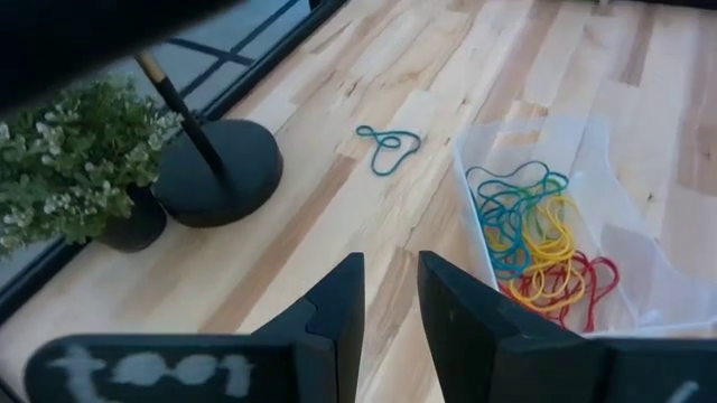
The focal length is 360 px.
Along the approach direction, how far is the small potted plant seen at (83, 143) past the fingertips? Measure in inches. 6.5
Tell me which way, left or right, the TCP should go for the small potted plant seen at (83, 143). left
